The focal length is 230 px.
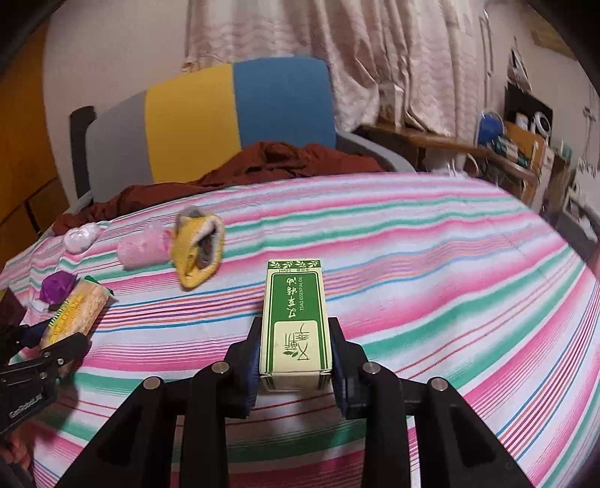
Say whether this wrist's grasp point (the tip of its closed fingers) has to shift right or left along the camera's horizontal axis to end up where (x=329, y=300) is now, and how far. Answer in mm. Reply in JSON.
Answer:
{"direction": "right", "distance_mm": 26}

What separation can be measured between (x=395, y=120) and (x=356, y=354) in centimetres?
113.3

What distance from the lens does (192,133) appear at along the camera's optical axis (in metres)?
0.710

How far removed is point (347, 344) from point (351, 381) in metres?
0.025

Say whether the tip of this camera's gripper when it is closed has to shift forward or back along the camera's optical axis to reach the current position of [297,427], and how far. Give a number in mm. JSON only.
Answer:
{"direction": "back", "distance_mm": 28}

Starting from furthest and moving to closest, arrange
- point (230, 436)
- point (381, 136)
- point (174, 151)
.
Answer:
point (381, 136)
point (174, 151)
point (230, 436)

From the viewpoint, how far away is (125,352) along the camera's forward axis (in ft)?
0.447

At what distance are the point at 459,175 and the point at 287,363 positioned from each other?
1.018 meters

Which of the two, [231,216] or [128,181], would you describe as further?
[128,181]

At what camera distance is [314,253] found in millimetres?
219

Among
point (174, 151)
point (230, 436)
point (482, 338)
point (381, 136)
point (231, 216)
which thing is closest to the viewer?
point (230, 436)

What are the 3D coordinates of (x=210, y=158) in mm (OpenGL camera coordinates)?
(-318, 392, -772)

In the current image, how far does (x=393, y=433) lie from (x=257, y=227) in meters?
0.245

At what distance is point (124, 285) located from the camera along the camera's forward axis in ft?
0.642

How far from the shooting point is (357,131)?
0.938 metres

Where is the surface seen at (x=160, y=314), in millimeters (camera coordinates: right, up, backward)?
(-114, -44, -168)

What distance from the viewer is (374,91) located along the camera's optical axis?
830mm

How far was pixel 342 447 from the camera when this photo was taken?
9.0cm

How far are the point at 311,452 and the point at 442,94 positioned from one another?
4.792 feet

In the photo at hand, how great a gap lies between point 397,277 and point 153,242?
237 millimetres

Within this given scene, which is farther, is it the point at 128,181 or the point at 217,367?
the point at 128,181

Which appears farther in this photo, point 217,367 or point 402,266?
point 402,266

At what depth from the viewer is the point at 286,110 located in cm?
73.5

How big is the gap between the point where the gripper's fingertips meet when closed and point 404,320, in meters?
0.083

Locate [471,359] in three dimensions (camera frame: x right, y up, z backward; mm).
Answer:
(122, -67, -114)

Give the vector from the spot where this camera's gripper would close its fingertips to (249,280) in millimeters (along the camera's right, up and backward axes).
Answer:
(-40, 21, -68)

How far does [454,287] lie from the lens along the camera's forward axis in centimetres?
16.7
